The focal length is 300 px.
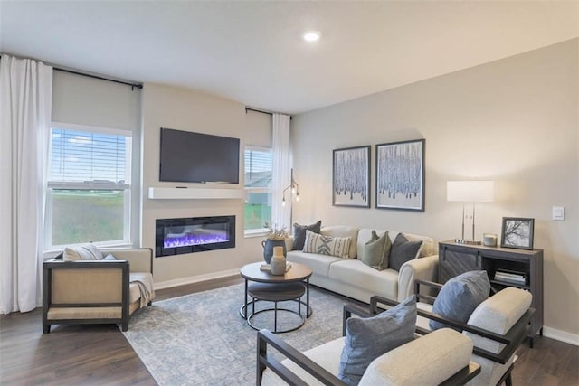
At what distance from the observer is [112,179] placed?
13.7ft

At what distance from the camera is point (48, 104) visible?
3584mm

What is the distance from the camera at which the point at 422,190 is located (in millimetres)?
4043

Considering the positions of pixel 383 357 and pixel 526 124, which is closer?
pixel 383 357

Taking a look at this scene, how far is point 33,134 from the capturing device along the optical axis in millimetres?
3482

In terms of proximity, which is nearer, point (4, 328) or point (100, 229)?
point (4, 328)

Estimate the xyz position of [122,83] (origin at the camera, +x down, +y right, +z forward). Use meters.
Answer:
(-1.51, -2.30, 4.19)

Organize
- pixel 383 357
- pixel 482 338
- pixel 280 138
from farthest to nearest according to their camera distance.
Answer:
pixel 280 138, pixel 482 338, pixel 383 357

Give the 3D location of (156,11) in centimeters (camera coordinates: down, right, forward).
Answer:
(-149, -110, 250)

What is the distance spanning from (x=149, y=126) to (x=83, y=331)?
8.59 ft

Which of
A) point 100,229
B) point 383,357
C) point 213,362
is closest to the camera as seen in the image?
point 383,357

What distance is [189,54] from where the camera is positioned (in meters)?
3.30

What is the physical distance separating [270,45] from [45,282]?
3147 millimetres

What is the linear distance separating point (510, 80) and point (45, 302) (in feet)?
17.1

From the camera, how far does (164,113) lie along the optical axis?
14.3 ft

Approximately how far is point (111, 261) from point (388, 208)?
3.52 m

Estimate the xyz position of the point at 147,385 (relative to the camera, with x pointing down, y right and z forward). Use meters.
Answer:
(1.37, -1.01, 2.16)

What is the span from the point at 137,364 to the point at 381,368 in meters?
2.17

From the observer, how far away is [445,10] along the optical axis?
7.95 feet

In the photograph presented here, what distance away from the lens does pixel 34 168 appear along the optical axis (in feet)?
11.4

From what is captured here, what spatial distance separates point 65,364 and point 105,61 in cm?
311

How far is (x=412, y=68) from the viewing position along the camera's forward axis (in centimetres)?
360

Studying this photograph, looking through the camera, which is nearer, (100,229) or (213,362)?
(213,362)
